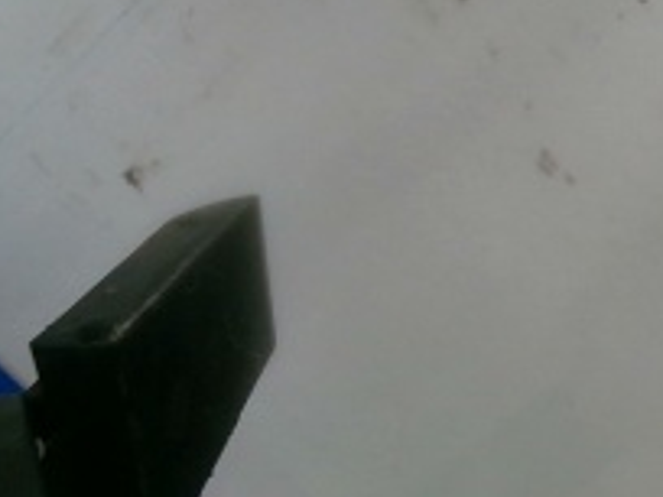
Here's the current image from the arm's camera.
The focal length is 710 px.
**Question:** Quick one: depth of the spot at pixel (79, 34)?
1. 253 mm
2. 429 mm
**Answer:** 1

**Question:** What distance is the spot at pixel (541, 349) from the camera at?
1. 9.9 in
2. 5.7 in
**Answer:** 1

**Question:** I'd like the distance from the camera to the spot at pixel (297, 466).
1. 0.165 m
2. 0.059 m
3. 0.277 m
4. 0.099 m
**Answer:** 3

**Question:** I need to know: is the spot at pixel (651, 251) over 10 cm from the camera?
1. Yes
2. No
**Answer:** 1

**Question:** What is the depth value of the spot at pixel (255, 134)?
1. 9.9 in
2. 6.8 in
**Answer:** 1

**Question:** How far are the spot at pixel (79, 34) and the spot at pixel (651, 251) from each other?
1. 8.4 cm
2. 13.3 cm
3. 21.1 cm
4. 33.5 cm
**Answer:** 3

